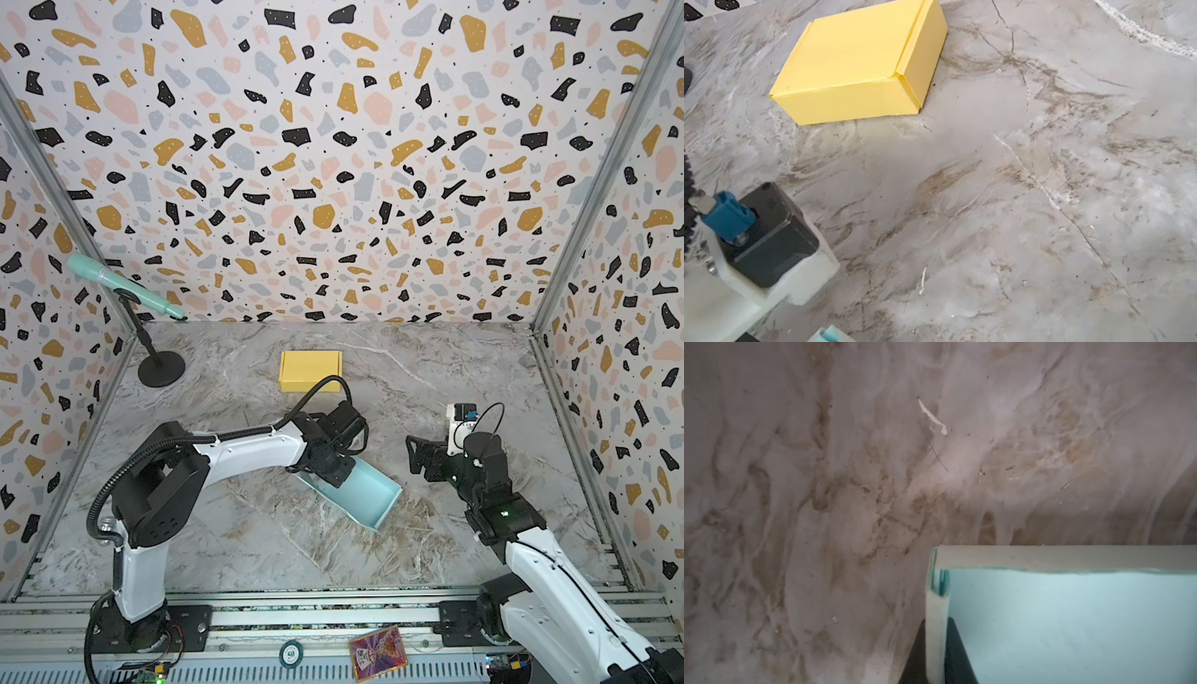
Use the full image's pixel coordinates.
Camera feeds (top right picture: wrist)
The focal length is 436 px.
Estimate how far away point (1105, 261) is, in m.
0.26
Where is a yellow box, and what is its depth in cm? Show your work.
Location: (864, 62)
Endpoints: (771, 88), (943, 48)
Span in pixels = √((943 - 771)² + (88 - 48)²) = 177 px
Actual span ≈ 16.9 cm
Depth = focal length × actual span / span in pixels = 436 × 16.9 / 177 = 41.6 cm
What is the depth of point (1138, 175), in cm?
28.0
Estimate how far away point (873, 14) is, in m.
0.42
